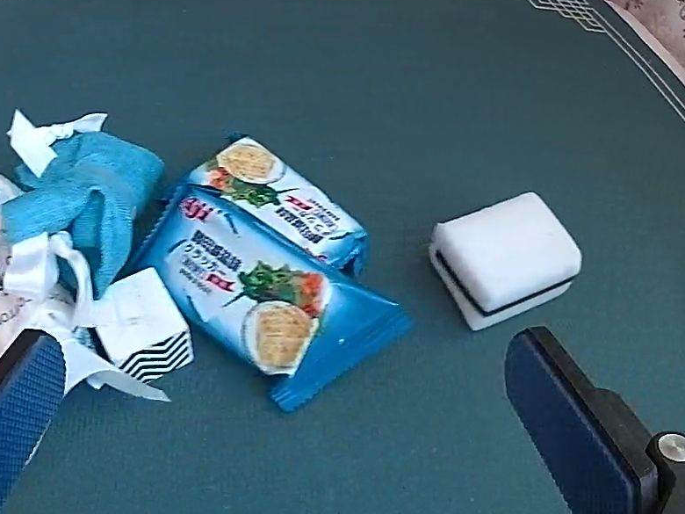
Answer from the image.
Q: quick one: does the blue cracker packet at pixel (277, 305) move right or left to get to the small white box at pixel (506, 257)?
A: Right.
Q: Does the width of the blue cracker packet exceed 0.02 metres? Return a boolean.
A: True
